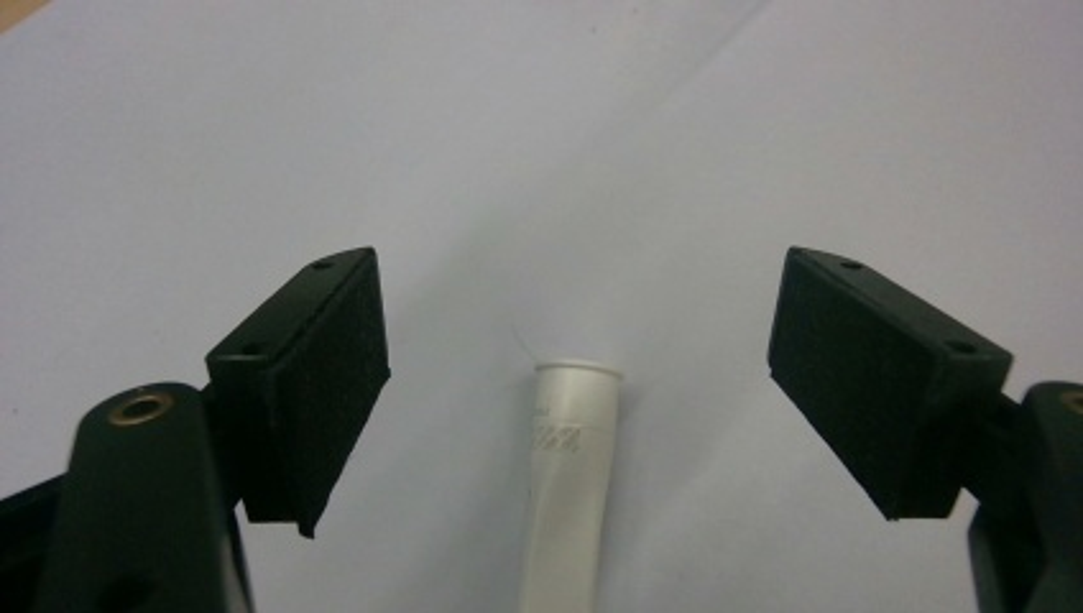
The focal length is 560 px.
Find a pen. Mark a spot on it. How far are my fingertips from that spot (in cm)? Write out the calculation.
Where the fingertips would meet: at (590, 316), depth ≈ 11.2 cm
Pen: at (570, 486), depth ≈ 15.1 cm
Forward = object depth - fingertip depth = 15.1 - 11.2 = 3.9 cm
Right of the fingertips ≈ -0.2 cm
Down from the fingertips ≈ 4.7 cm
Distance = √(forward² + right² + down²) = √(3.9² + (-0.2)² + 4.7²) = 6.1 cm
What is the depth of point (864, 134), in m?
0.205
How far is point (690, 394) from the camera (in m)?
0.177
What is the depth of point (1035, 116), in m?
0.201
